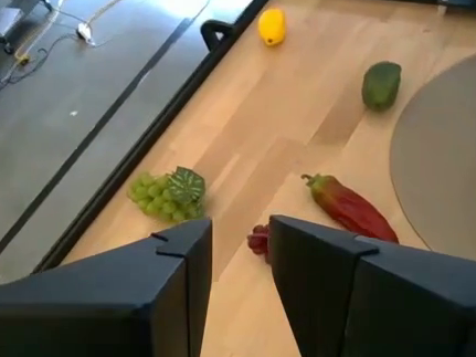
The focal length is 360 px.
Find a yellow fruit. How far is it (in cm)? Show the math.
Location: (271, 22)
Edge pixels: (272, 9), (272, 45)
Span in the image = 45 - 9 = 36 px
True span ≈ 6.1 cm
Depth = focal length * true span / span in the image = 360 * 6.1 / 36 = 61.0 cm
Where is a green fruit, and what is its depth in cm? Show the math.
Location: (381, 77)
Edge pixels: (374, 109), (386, 61)
Span in the image = sqrt((386 - 374)^2 + (109 - 61)^2) = 49 px
True span ≈ 6.8 cm
Depth = focal length * true span / span in the image = 360 * 6.8 / 49 = 50.0 cm
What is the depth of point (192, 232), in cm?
8.9
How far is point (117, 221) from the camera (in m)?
0.56
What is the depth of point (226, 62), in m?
0.66
